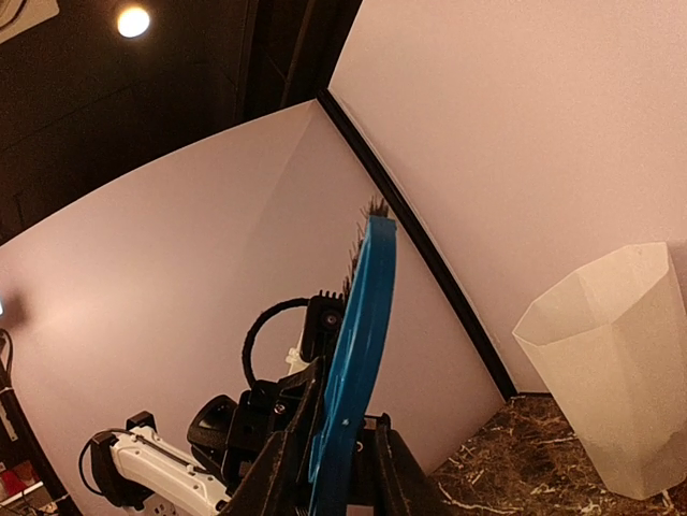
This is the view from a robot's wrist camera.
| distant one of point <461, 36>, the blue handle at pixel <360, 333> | point <461, 36> |
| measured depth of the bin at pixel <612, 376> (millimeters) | 278 |
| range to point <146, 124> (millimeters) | 2949 |
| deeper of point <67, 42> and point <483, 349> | point <67, 42> |
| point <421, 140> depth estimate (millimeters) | 743 |
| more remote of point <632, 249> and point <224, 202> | point <224, 202> |
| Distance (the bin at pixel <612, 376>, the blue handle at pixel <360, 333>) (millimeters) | 347 |
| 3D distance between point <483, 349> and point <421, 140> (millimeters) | 532 |
